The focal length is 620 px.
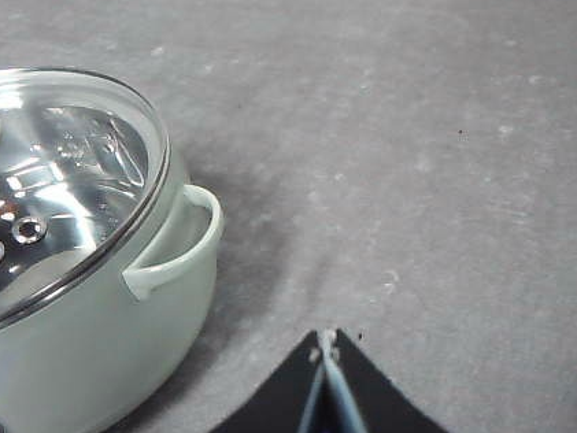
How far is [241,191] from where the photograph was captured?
1.782ft

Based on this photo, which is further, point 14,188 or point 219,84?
point 219,84

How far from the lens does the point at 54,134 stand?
0.456 meters

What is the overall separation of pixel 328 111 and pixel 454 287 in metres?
0.244

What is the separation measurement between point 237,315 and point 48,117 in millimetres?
194

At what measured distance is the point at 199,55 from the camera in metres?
0.718

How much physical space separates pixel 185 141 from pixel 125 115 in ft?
0.592

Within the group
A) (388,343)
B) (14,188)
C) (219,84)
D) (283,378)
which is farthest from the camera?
(219,84)

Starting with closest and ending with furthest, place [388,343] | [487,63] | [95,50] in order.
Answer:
1. [388,343]
2. [487,63]
3. [95,50]

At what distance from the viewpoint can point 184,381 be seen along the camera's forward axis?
16.44 inches

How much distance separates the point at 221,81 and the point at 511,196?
33.6 cm

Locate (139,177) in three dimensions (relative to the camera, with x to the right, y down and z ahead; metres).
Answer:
(-0.103, -0.027, 0.434)

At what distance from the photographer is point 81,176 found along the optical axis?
0.471m

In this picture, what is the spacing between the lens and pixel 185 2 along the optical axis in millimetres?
821

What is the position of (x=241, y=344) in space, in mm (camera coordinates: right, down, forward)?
(-32, 89, 431)

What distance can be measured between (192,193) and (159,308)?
70 millimetres

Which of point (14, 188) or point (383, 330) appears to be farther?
point (14, 188)

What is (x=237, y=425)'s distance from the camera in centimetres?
8.8

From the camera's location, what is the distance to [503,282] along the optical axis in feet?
1.414

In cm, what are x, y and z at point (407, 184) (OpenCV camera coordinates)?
(10.1, -2.7, 51.8)

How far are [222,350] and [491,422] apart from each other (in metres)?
0.183

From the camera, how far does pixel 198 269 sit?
0.386 meters

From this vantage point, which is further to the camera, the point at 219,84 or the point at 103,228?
the point at 219,84
